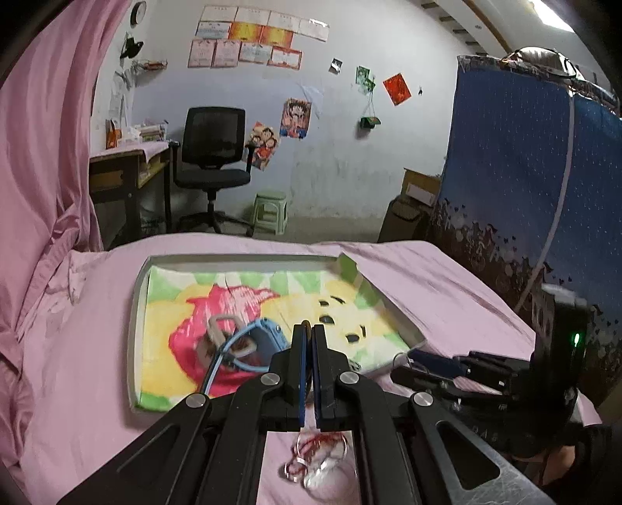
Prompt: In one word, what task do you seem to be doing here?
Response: Sorting

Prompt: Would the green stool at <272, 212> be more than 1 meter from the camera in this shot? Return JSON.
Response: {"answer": true}

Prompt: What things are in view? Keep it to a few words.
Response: Tray, looped bands, rings, office chair, desk, stool, curtains, wall papers, grippers

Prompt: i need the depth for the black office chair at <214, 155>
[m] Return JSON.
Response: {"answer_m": 1.52}

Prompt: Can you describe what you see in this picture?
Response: My black gripper is over a pink-covered surface with a colourful shallow tray holding blue and grey looped items, while another black gripper is at the right and a room with a desk and office chair is behind.

